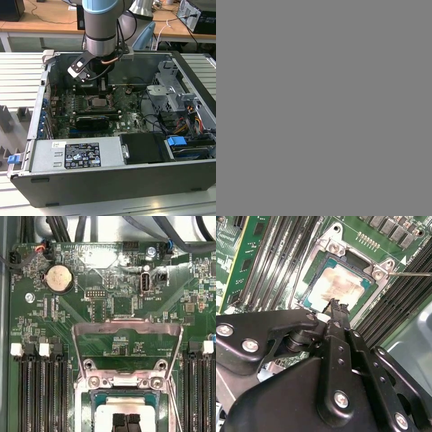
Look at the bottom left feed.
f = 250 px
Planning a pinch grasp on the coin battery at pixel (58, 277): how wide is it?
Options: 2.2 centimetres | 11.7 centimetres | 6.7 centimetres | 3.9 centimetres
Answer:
2.2 centimetres
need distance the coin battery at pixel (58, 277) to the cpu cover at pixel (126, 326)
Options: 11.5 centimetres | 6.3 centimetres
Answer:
6.3 centimetres
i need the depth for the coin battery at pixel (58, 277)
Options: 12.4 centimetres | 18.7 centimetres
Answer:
18.7 centimetres
